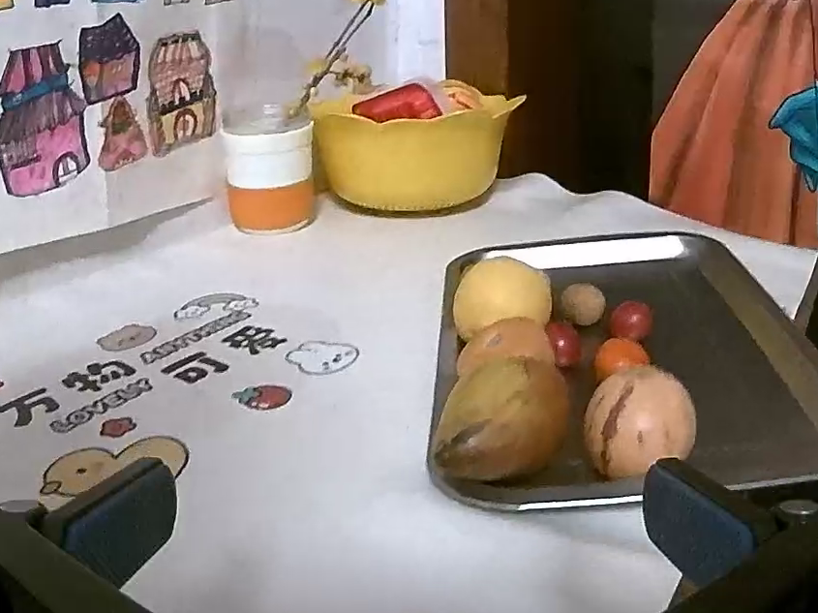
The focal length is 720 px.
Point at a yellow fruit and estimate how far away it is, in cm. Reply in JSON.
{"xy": [503, 294], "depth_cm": 38.2}
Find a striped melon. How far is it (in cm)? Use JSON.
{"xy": [641, 425], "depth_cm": 27.2}
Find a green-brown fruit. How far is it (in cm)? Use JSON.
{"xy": [503, 420], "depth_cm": 26.9}
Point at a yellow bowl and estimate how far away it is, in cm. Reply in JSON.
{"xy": [416, 156], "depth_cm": 61.3}
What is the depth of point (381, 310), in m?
0.472
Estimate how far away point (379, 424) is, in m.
0.342
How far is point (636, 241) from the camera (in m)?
0.519
